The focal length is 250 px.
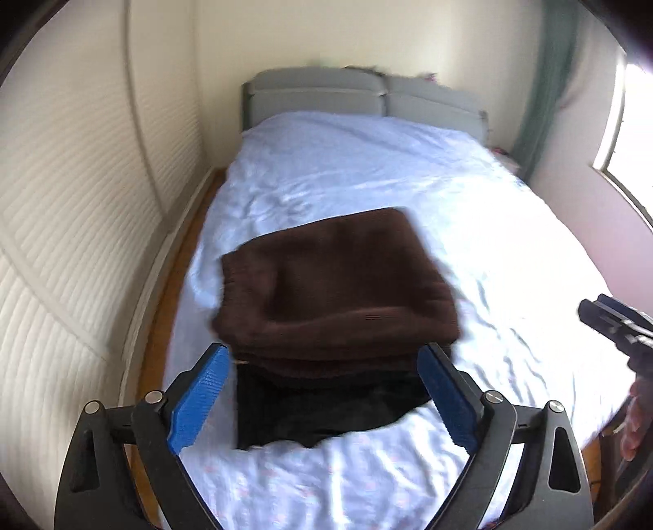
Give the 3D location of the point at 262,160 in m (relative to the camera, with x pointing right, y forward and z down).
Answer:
(-0.264, 0.990, -0.507)

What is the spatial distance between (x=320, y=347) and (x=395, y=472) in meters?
0.298

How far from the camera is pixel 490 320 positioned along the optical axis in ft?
1.609

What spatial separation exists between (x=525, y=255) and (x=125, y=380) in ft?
5.361

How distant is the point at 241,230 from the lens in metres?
0.671

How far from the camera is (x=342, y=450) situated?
339 millimetres

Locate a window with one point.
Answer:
[624,135]

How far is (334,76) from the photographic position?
1302 mm

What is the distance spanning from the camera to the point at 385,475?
310mm

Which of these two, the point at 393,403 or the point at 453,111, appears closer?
the point at 393,403

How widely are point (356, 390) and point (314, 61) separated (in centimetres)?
204.0

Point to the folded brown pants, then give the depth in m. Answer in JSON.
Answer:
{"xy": [335, 285], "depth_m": 0.272}

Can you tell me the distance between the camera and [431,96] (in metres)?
1.372

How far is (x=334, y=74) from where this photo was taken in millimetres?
1299

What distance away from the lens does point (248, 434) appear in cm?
29.2

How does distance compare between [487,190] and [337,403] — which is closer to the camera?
[337,403]

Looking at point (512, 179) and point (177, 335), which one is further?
point (512, 179)

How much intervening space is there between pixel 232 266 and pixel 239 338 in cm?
8.0

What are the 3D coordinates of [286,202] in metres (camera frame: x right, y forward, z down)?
(-0.114, 0.757, -0.234)
